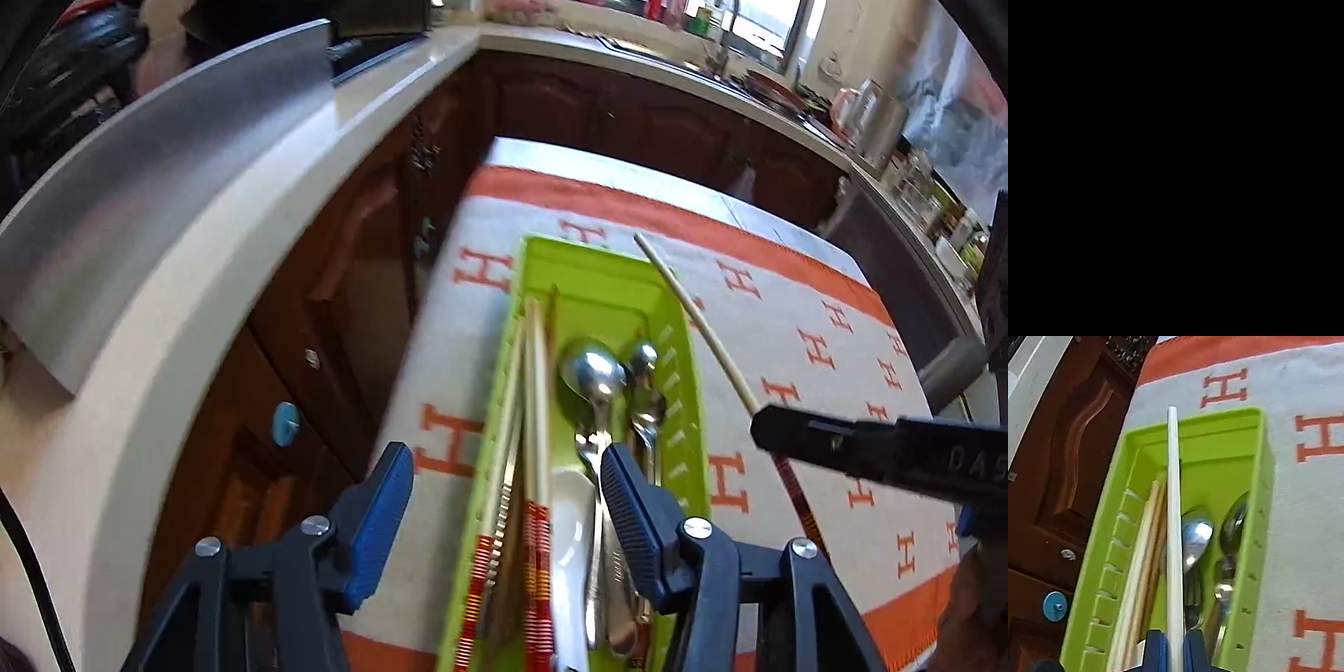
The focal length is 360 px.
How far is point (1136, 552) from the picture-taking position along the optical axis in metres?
0.270

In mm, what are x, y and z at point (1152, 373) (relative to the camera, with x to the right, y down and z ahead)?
(-27, -153, 392)

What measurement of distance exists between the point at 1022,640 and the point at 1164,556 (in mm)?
226

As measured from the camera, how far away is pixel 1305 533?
216 millimetres

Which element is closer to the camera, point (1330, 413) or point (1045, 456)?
point (1330, 413)

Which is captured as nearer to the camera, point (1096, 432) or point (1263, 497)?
point (1263, 497)

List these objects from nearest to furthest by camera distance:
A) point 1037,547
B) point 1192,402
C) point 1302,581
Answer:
1. point 1302,581
2. point 1192,402
3. point 1037,547

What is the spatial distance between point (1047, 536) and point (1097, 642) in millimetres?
209

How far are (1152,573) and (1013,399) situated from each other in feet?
0.844

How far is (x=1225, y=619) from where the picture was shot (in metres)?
0.208

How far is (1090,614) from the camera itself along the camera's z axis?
0.767ft

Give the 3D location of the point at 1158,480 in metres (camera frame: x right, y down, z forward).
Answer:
(-0.015, -0.020, 0.296)

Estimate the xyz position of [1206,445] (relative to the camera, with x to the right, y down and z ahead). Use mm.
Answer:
(23, -45, 268)

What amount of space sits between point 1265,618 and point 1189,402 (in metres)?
0.215

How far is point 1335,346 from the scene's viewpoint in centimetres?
27.5

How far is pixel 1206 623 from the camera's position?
0.219m

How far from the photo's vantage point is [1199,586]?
22.8 centimetres

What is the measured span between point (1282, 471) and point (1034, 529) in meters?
0.287

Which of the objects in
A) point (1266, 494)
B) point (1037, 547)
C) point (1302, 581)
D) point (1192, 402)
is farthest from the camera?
point (1037, 547)

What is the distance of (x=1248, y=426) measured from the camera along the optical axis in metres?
0.238

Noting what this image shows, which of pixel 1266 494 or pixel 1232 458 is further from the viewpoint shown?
pixel 1232 458

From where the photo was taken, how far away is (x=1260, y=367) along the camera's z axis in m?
0.307

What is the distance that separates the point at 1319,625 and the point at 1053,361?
1.356 feet
